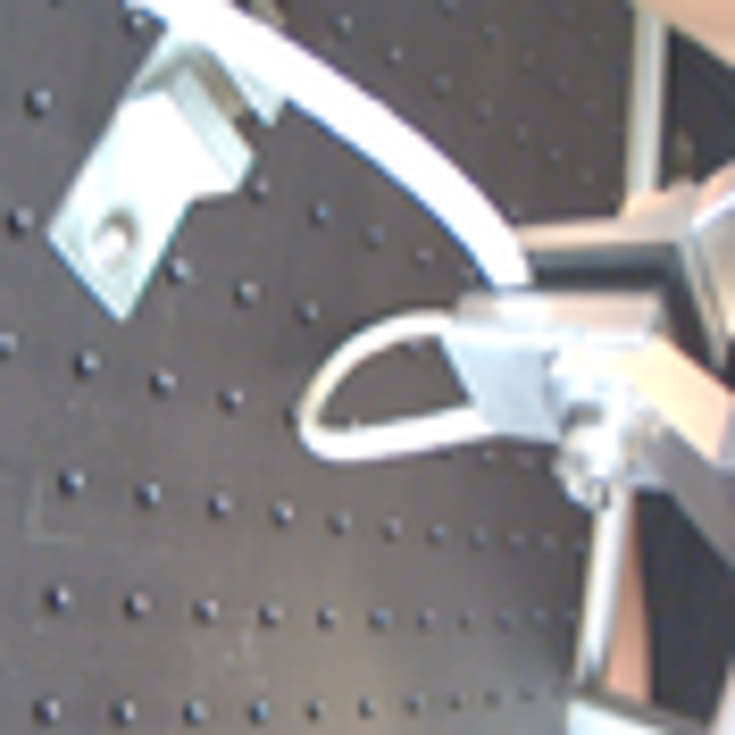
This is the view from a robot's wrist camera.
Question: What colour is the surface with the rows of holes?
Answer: The surface is dark grey, close to black.

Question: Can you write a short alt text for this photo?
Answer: Blurry close-up of a white cable and metal parts in front of a dark perforated board.

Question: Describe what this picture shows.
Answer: A blurry close-up shows a dark board with rows of holes, a pale metal bracket with a hole in it, and a white cable running to a metal piece on the right, with a small white loop beside it.

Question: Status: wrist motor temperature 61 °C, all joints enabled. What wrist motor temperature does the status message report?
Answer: 61 °C

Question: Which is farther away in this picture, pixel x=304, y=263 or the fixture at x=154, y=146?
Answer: Pixel x=304, y=263

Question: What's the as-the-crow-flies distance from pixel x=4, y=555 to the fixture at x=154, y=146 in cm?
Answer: 9.4 cm

